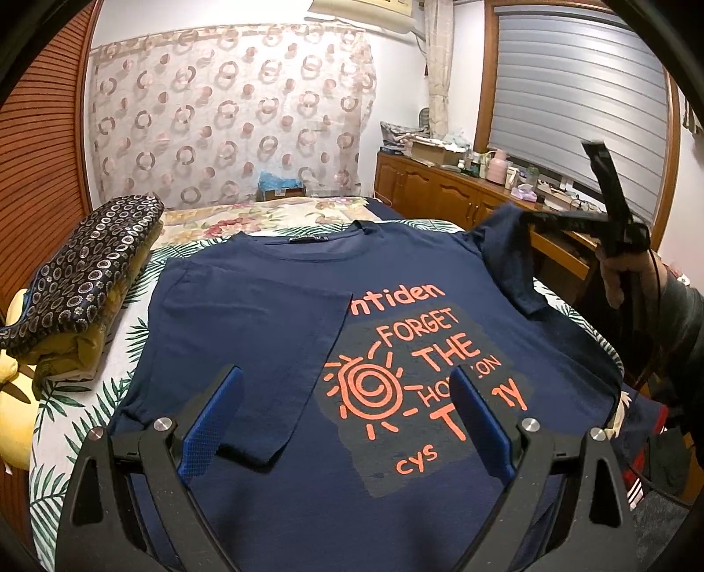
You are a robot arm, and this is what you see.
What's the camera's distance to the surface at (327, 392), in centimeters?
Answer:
It's 18.6 centimeters away.
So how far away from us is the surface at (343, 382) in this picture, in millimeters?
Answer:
195 millimeters or so.
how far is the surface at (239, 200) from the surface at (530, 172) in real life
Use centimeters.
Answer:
201.5 centimeters or so.
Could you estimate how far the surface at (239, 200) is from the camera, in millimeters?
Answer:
Roughly 1844 millimeters.
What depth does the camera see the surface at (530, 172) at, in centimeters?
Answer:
I'd estimate 124.3 centimeters.
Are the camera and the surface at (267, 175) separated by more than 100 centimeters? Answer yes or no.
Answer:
yes
